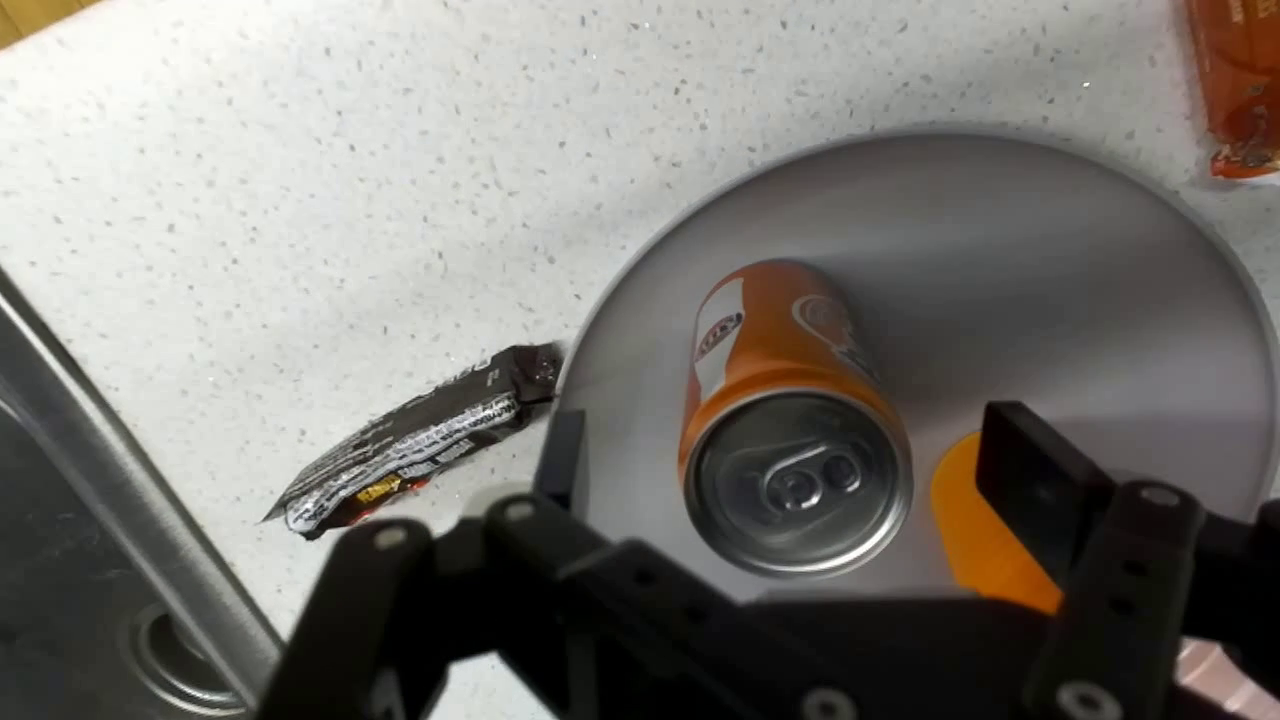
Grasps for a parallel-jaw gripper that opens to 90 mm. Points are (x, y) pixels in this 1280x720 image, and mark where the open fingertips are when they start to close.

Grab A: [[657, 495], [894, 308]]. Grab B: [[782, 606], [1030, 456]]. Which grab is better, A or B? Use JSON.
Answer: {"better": "A", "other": "misses"}

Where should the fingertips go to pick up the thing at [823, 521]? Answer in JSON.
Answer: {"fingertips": [[649, 448], [930, 403]]}

